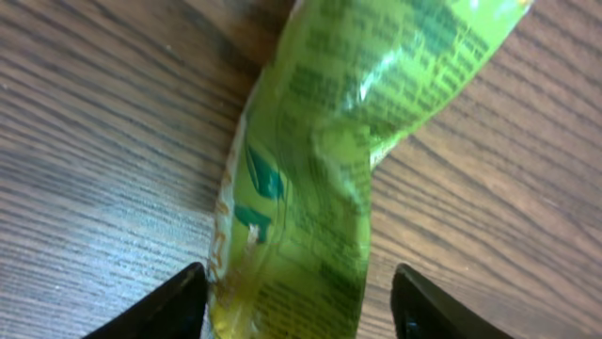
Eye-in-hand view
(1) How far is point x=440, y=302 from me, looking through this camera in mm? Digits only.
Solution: 67
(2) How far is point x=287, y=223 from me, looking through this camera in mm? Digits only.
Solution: 81
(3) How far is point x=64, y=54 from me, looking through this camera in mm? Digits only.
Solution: 91
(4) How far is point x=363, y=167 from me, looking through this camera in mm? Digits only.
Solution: 84
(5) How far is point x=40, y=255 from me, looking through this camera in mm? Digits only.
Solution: 109
